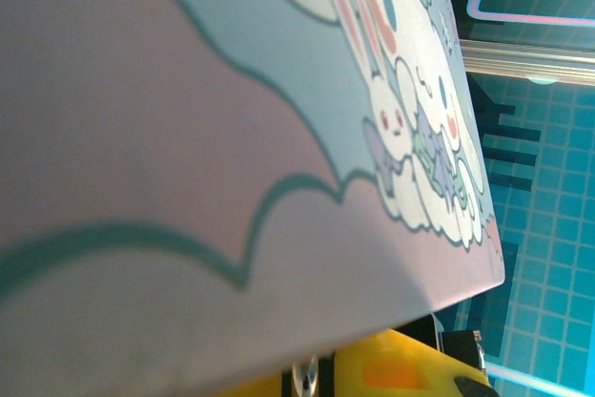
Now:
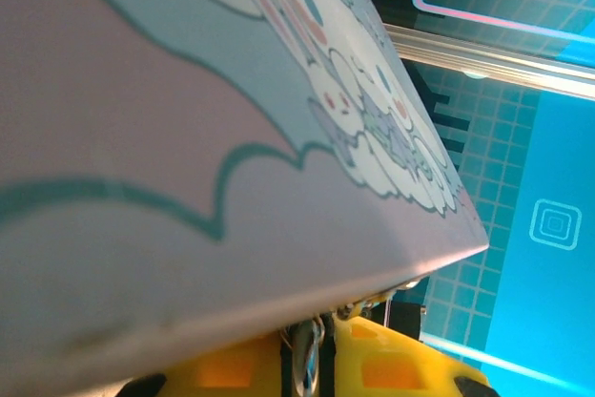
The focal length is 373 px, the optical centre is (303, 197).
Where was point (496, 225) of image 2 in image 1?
[582, 244]
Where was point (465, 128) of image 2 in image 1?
[536, 139]
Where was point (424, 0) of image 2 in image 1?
[480, 8]
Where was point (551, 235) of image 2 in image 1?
out of view
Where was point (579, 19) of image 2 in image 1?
out of view
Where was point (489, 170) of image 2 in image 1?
[568, 183]
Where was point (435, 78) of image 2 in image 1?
[496, 88]
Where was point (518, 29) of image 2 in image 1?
[592, 26]
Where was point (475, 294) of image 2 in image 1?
[564, 323]
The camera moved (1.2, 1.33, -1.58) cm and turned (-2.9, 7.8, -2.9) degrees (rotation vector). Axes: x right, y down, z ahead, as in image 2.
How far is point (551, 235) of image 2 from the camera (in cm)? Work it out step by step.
Match in image 1: out of view, so can't triangulate
Depth by eye ≈ 62.2 cm
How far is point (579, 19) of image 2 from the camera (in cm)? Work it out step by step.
Match in image 1: out of view, so can't triangulate
Depth by eye ≈ 55.3 cm
